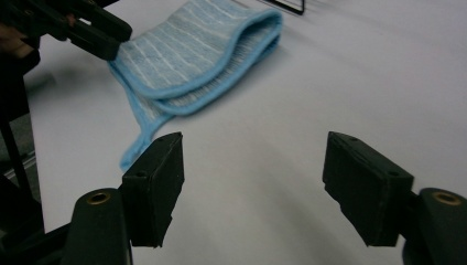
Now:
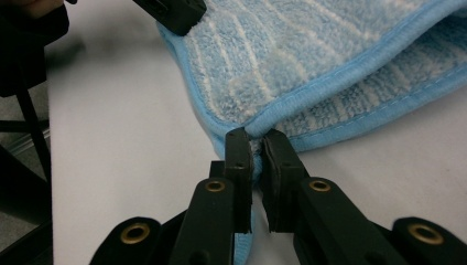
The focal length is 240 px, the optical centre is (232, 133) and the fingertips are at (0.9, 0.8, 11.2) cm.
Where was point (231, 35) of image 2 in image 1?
[155, 57]
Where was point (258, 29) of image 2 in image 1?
[169, 51]
